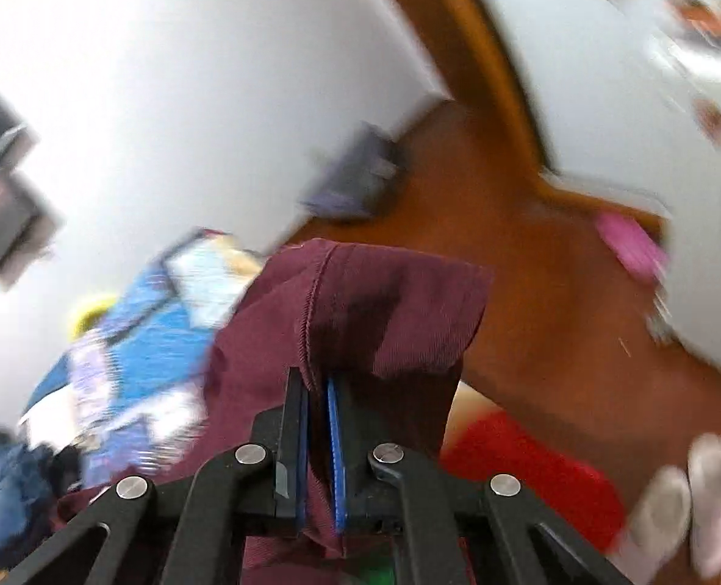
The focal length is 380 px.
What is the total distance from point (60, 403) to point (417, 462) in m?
1.023

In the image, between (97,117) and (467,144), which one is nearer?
(97,117)

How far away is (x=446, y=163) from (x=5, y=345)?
223.0cm

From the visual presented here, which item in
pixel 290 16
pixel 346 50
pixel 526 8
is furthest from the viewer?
pixel 346 50

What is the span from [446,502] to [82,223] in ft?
5.525

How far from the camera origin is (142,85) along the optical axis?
46.55 inches

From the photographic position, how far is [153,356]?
0.716 m

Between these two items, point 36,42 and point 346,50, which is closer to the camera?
point 36,42

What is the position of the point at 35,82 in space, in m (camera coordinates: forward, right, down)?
(0.904, -1.263, -0.863)

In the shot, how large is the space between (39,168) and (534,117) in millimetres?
1777

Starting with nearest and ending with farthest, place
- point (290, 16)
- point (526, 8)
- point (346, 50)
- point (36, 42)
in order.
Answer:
point (526, 8)
point (36, 42)
point (290, 16)
point (346, 50)

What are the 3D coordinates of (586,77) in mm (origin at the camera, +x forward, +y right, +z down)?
(652, 542, -485)

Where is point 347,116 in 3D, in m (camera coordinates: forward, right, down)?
(1.744, -0.043, -0.877)

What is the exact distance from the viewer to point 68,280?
4.172ft

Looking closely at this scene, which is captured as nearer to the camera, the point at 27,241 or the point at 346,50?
the point at 27,241

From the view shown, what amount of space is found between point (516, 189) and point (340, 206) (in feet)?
2.305

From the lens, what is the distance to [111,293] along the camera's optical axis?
1.406 meters

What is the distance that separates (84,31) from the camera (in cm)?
94.0

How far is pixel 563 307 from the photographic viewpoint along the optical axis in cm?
90.1

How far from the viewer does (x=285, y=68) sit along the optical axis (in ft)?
4.884

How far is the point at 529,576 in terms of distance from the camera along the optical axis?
0.047m

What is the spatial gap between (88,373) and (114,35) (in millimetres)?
1340

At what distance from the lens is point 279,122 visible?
1.568m
